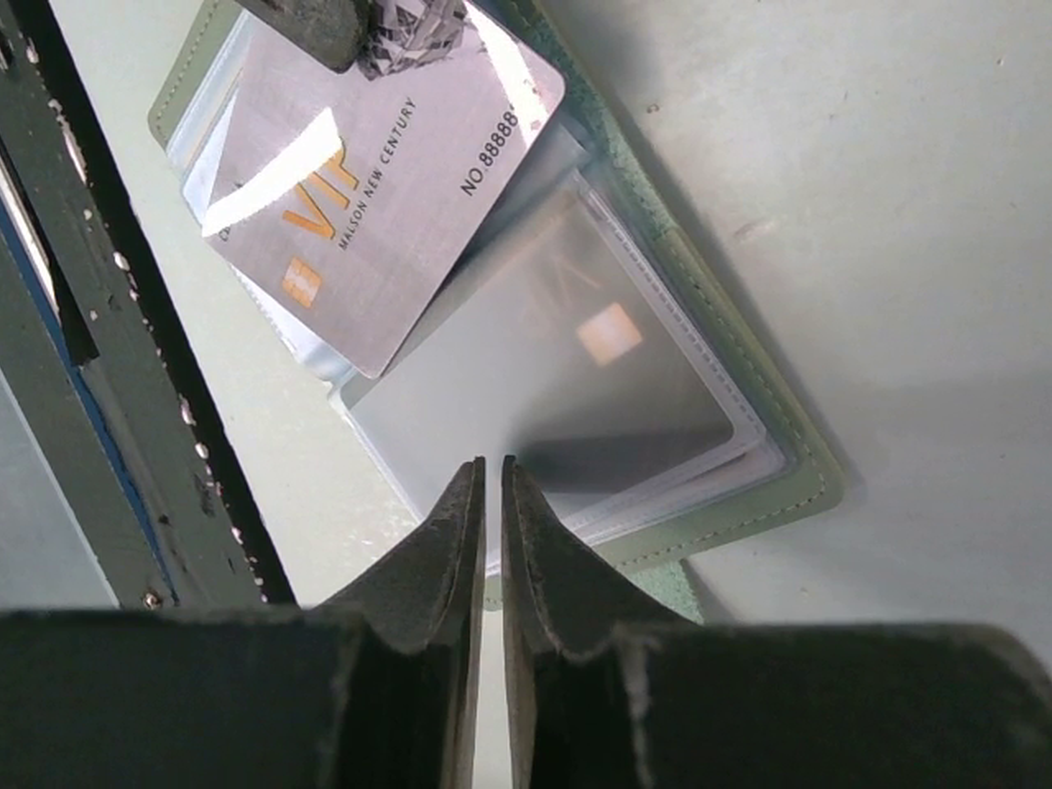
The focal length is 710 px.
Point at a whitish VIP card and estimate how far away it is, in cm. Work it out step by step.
Location: (373, 155)
Opposite edges: (242, 74), (475, 227)
Span in pixels = √((475 − 242)² + (227 − 74)²) = 279 px
Physical span ≈ 5.6 cm
Distance from the camera = focal length × physical span / span in pixels = 710 × 5.6 / 279 = 14.3 cm
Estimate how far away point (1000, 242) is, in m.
0.103
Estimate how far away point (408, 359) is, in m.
0.159
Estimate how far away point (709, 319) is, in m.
0.125
